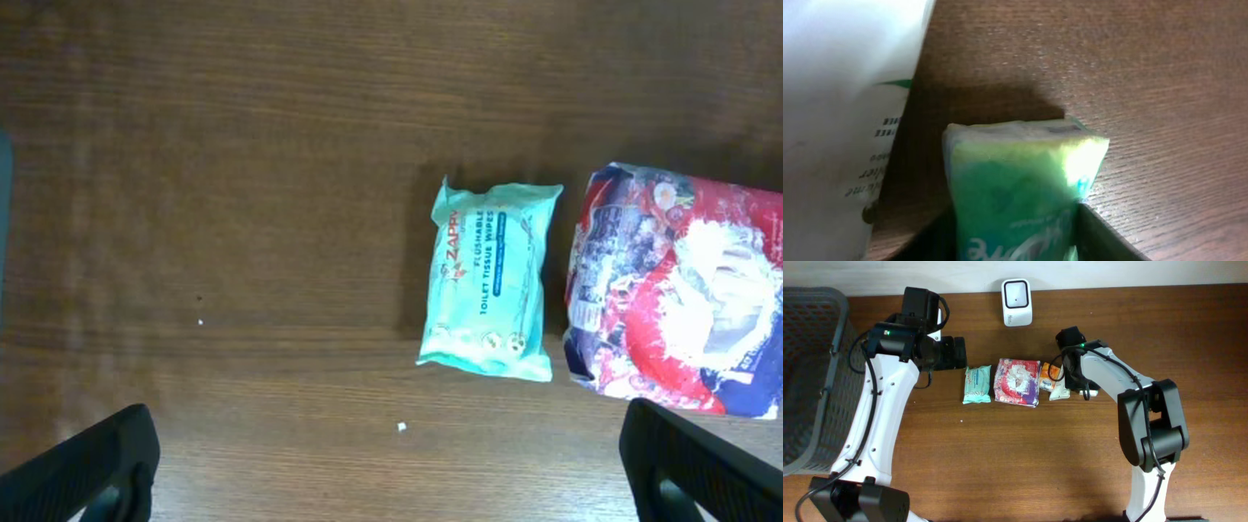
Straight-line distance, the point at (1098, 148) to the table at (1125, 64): 50 mm.
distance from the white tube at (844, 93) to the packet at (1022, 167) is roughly 59 mm
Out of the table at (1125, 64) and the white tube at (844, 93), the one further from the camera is the table.
